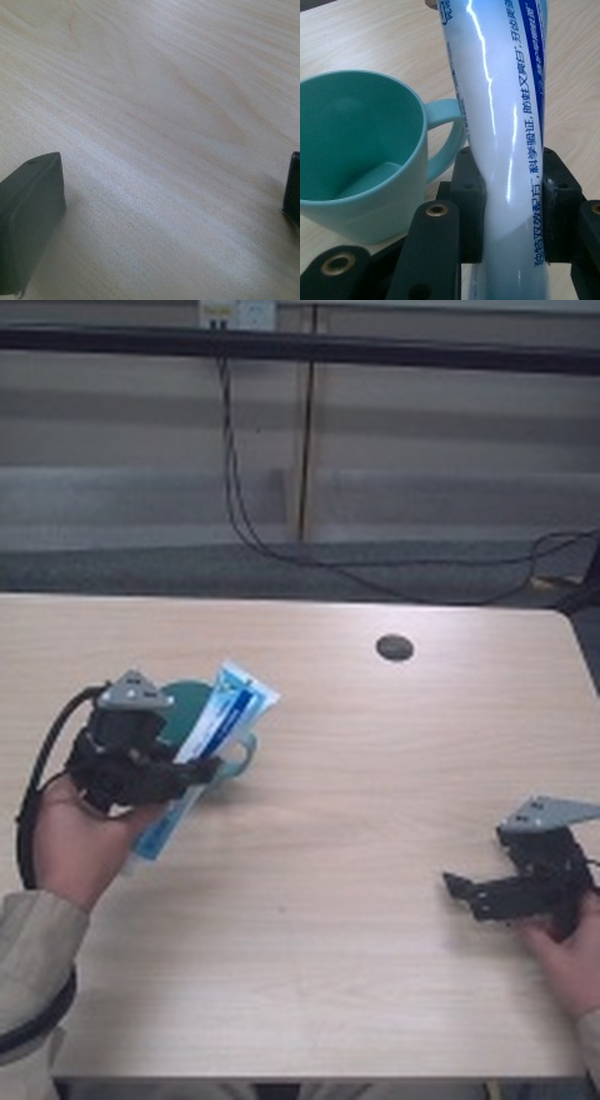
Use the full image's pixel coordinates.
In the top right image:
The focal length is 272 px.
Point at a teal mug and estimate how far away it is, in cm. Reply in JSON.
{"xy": [338, 155], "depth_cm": 19.7}
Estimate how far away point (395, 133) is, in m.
0.205
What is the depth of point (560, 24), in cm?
40.1
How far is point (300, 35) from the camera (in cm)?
32.5
